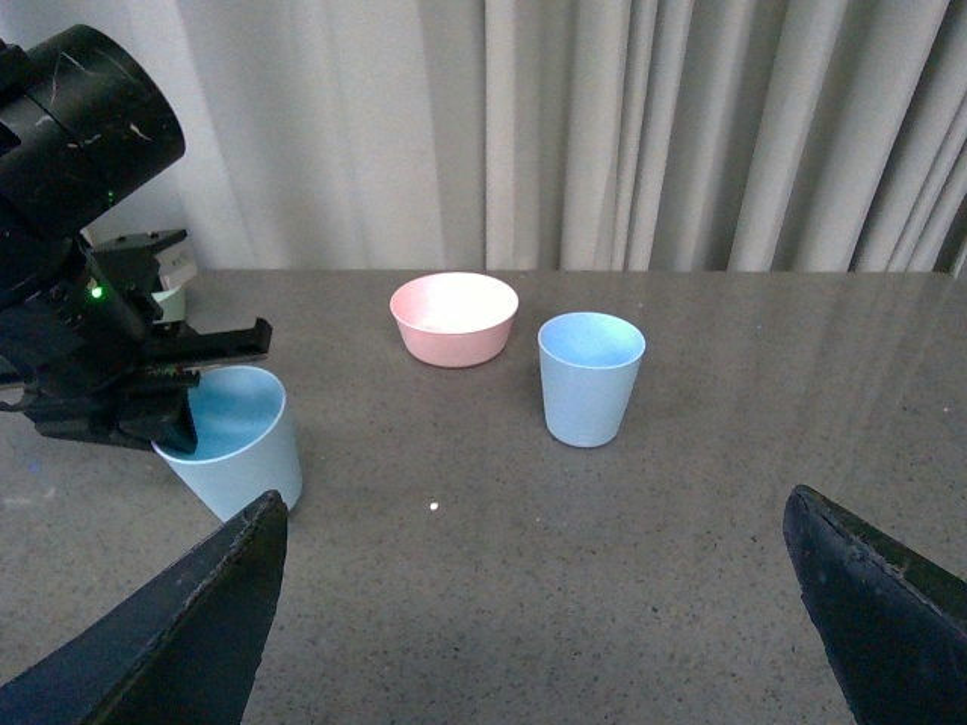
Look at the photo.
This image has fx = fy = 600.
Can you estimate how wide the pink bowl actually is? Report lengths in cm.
11.3

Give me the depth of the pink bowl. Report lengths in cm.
62.4

